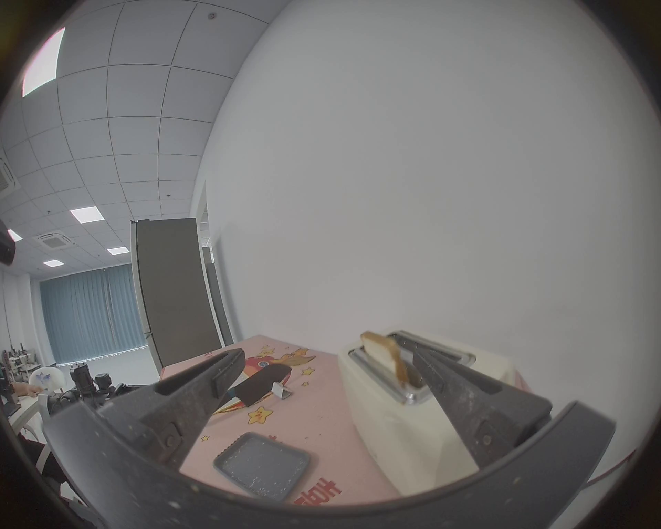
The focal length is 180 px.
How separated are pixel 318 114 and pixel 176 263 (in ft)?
4.224

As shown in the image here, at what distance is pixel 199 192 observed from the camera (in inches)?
77.52

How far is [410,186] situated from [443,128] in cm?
14.1

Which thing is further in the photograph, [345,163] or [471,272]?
[345,163]

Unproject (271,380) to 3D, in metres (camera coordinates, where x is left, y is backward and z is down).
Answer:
(0.156, -0.413, 0.309)

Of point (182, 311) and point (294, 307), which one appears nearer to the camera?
point (294, 307)

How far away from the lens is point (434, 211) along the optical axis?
12.40 inches

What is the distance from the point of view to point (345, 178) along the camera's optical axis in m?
0.448

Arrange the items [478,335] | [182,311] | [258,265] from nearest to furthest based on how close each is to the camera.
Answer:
[478,335], [258,265], [182,311]

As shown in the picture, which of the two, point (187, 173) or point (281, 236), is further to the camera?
point (187, 173)

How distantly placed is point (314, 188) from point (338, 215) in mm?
133

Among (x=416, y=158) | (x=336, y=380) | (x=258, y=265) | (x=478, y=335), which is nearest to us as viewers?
(x=478, y=335)

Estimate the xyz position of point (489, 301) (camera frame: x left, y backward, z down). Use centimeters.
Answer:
(-29.3, -25.7, 6.8)

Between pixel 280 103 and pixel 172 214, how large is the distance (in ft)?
12.041

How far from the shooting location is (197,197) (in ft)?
6.887

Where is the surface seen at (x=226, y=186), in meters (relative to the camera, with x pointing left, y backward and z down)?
(0.768, -1.144, -0.582)

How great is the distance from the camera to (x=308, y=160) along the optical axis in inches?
20.99

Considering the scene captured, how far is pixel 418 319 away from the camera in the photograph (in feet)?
1.191

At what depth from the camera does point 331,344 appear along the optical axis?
22.63 inches

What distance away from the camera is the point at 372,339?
0.677ft

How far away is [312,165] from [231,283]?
1121mm

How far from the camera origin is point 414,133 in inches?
12.06

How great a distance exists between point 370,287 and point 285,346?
533mm
